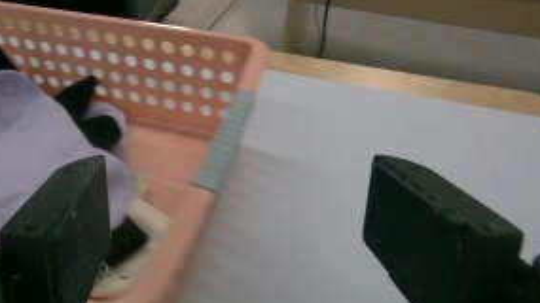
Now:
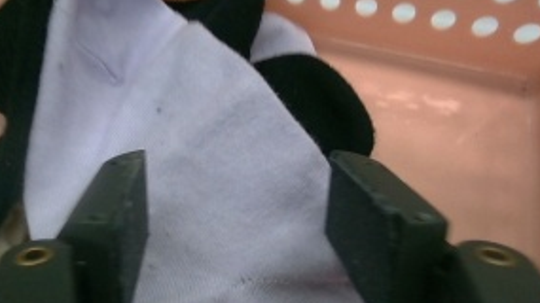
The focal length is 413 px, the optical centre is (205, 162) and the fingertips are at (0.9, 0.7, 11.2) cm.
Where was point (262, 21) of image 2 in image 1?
[94, 104]
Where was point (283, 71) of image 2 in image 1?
[92, 123]
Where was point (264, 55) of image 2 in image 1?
[88, 117]
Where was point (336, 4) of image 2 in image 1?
[138, 99]
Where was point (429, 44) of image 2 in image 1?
[183, 120]
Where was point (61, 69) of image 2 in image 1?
out of view
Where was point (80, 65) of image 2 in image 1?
out of view
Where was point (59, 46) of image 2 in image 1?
out of view
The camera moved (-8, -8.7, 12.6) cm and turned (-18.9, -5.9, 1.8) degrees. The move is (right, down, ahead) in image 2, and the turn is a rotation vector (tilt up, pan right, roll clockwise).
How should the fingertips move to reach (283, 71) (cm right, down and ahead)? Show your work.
In image 1: (92, 123)
Lens distortion: small
Without the rotation = (92, 123) rotated by (18.9, 5.9, -1.8) degrees = (126, -18)
Parallax in x = 126 − 283 = -157 px
Pixels from centre = 126 − 205 = -79 px
Depth = (focal length × move right − pixels from centre × move ahead) / parallax = (413 × (-8) − (-79) × 12.6) / (-157) = (-3304 − (-995.4)) / (-157) = -2308.6 / (-157) = 14.7 cm
Right of the camera = (x − centre x) × depth / focal length = (283 − 205) × 14.7 / 413 = 2.8 cm
Down from the camera = (y − centre y) × depth / focal length = (71 − 162) × 14.7 / 413 = -3.2 cm
Offset = (right, down, depth) − fingertips = (2.8, -3.2, 14.7) − (0.9, 0.7, 11.2) = (1.9, -3.9, 3.5) cm
Between the fingers? no
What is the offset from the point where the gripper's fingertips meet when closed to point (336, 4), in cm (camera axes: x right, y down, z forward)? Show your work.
In image 1: (138, 99)
Lens distortion: small
Without the rotation = (138, 99) rotated by (18.9, 5.9, -1.8) degrees = (172, -50)
Parallax in x = 172 − 336 = -164 px
Pixels from centre = 172 − 205 = -33 px
Depth = (focal length × move right − pixels from centre × move ahead) / parallax = (413 × (-8) − (-33) × 12.6) / (-164) = (-3304 − (-415.8)) / (-164) = -2888.2 / (-164) = 17.6 cm
Right of the camera = (x − centre x) × depth / focal length = (336 − 205) × 17.6 / 413 = 5.6 cm
Down from the camera = (y − centre y) × depth / focal length = (4 − 162) × 17.6 / 413 = -6.7 cm
Offset = (right, down, depth) − fingertips = (5.6, -6.7, 17.6) − (0.9, 0.7, 11.2) = (4.7, -7.4, 6.4) cm
Between the fingers? no
